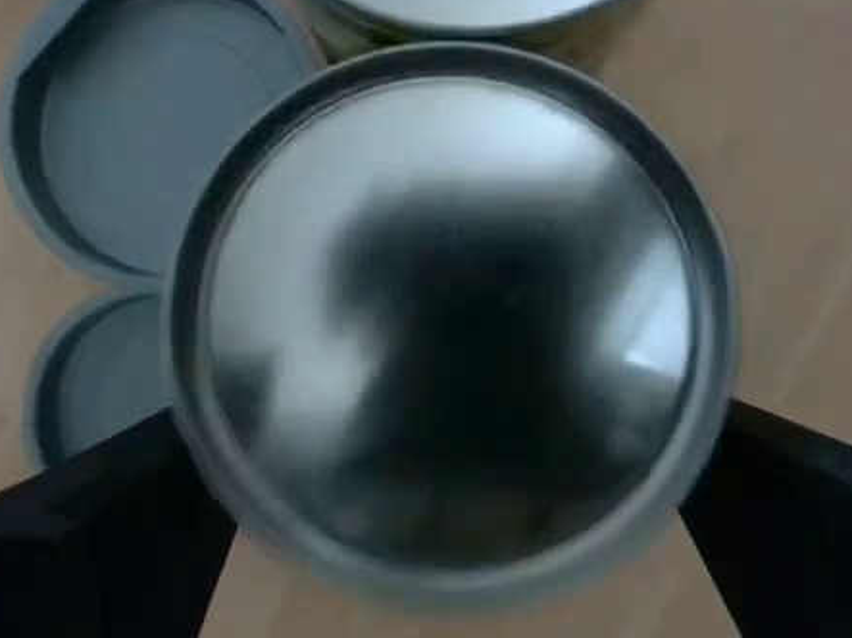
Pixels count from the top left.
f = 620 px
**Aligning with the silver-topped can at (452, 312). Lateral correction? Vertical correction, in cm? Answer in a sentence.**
The end effector points straight at the silver-topped can at (452, 312) after shifting 0.5 cm left and 2.8 cm up.

